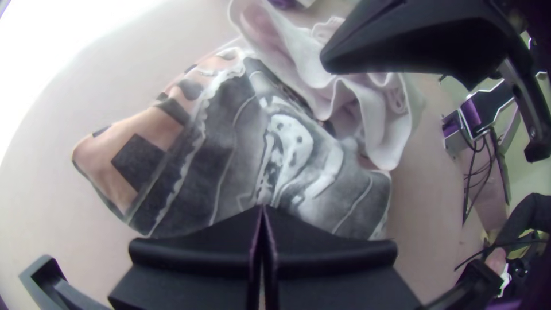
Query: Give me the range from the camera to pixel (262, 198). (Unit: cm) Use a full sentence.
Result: Relative to the camera, pixel (262, 198) sits at a depth of 10.0 cm.
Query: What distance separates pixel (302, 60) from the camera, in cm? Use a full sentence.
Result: Pixel (302, 60) appears at a camera distance of 11.4 cm.
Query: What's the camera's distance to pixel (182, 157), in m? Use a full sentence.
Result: From the lens, pixel (182, 157) is about 0.079 m away.
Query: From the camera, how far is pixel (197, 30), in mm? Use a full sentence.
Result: Along the camera's viewing axis, pixel (197, 30) is 218 mm out.
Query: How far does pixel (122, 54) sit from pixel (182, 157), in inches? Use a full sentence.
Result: In the real scene, pixel (182, 157) and pixel (122, 54) are separated by 8.8 in, point to point.
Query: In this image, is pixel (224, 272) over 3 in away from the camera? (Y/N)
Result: N
